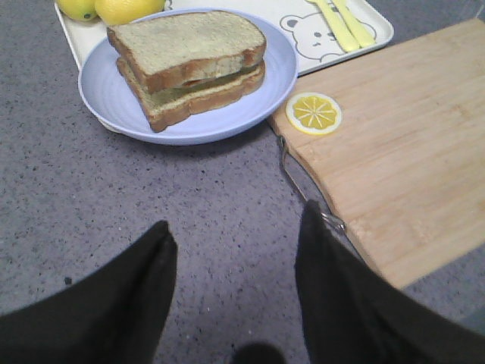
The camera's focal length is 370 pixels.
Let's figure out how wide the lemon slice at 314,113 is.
6.0 centimeters
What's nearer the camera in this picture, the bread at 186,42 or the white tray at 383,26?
the bread
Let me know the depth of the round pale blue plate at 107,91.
39.6 centimeters
